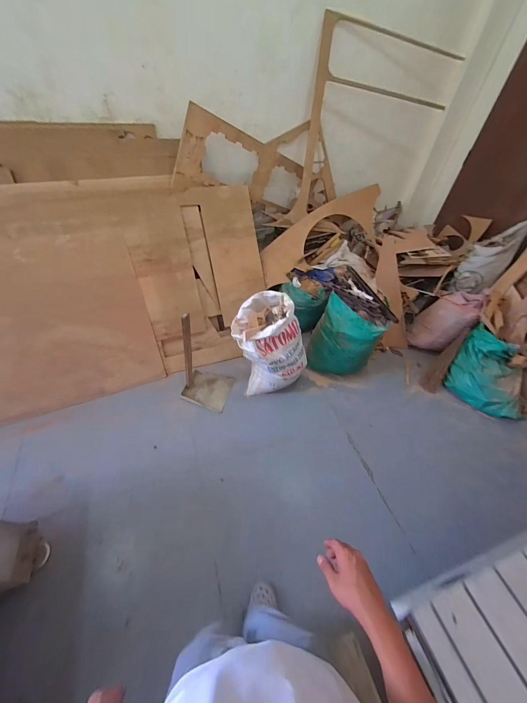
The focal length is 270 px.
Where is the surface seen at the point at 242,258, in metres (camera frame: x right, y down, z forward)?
(-0.162, -0.687, 2.027)

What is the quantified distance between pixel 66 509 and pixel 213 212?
196.6 centimetres

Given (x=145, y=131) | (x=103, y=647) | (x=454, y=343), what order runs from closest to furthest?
(x=103, y=647) → (x=145, y=131) → (x=454, y=343)

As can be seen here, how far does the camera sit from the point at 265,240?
101.36 inches

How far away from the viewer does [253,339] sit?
1.51m

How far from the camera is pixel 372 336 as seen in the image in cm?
164.5

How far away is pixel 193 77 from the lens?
5.670 feet

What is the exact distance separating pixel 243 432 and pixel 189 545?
62.9 centimetres

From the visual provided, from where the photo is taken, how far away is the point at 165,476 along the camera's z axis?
147.0 centimetres

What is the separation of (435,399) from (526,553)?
1224mm

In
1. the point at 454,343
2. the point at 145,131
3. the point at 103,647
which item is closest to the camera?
the point at 103,647

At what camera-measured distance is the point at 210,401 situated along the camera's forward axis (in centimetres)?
180.3

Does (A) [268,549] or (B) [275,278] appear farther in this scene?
(B) [275,278]

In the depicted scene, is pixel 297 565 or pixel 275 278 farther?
pixel 275 278

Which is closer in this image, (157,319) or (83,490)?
(83,490)

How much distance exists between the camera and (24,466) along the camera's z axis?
145.9 centimetres

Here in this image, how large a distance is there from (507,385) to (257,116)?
2497 mm

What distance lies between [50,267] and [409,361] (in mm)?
2615

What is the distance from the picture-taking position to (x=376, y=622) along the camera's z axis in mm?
409

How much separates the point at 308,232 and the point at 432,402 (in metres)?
1.51

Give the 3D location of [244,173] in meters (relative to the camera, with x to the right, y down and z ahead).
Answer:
(-0.143, -1.326, 2.033)

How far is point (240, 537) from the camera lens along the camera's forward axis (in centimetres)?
127.6

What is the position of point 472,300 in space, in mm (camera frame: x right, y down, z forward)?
(1539, -379, 2024)
